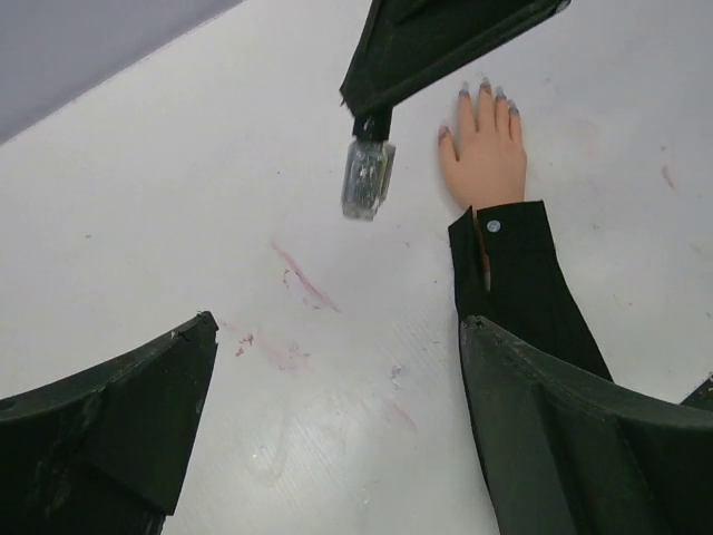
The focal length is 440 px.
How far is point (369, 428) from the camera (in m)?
0.391
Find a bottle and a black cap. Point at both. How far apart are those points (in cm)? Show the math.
Bottle: pixel (370, 158), depth ≈ 18.2 cm
Black cap: pixel (372, 127), depth ≈ 17.7 cm
Offset in the image plane ≈ 1.2 cm
Depth offset = 18.2 − 17.7 = 0.5 cm
Straight-line distance = √(offset in the image plane² + depth offset²) = √(1.2² + 0.5²) = 1.3 cm
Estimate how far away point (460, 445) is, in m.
0.378
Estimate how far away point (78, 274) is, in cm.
47.9
